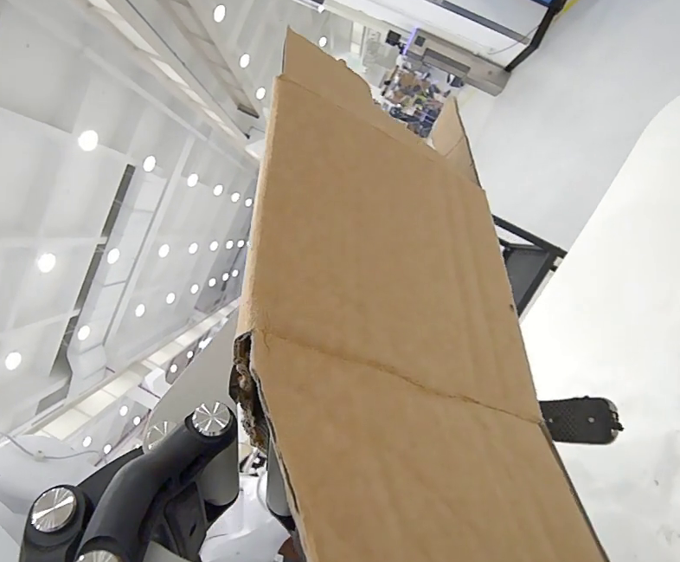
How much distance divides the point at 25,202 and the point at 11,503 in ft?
13.701

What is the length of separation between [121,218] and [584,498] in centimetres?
536.8

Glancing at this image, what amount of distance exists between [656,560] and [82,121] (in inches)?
190.03

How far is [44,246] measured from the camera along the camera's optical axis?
3839mm

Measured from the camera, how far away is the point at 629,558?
1.005 feet

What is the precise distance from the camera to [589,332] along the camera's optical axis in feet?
1.567

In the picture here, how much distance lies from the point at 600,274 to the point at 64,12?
4471 millimetres

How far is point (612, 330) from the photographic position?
17.60 inches

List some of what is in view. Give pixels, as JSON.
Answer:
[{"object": "carton", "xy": [381, 340]}]

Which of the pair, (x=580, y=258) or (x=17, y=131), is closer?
(x=580, y=258)

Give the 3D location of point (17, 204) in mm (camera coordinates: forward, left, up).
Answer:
(3422, 2940, 697)

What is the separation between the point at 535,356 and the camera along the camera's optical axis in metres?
0.552

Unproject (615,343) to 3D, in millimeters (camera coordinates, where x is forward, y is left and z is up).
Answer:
(435, -268, -63)

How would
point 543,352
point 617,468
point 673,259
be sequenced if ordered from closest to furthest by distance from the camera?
point 617,468, point 673,259, point 543,352

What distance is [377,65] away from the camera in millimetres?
5516

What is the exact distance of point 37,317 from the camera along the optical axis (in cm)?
405.6

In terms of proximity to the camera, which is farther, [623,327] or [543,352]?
[543,352]

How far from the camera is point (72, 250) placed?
420.4cm
